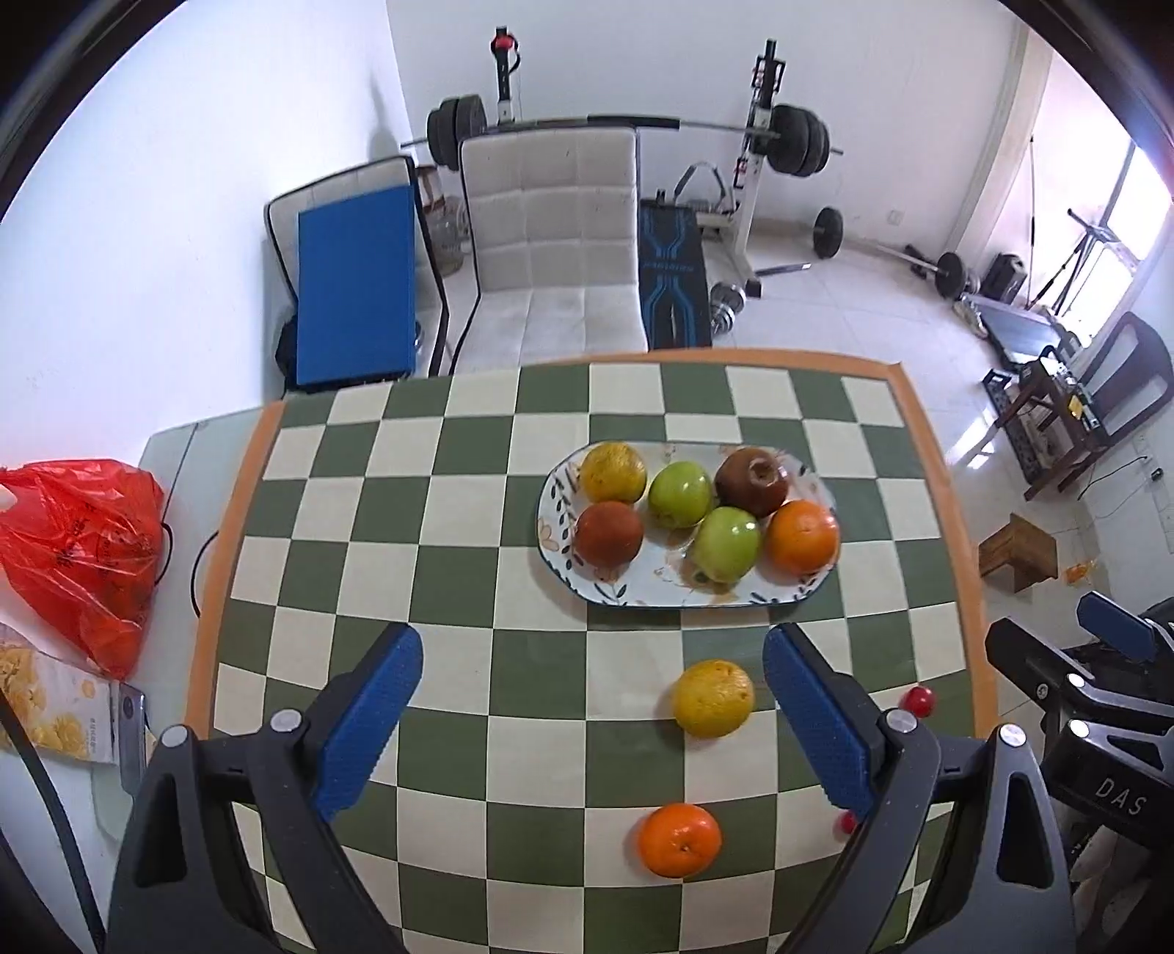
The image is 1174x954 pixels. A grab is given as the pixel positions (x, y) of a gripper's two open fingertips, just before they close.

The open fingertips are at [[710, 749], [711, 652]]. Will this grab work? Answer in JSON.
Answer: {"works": true}

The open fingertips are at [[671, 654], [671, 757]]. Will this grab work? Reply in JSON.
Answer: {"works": false, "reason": "slips"}

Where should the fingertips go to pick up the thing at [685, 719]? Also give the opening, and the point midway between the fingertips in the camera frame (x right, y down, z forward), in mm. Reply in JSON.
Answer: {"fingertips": [[703, 649], [715, 750]], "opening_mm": 83, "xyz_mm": [93, 158, 318]}

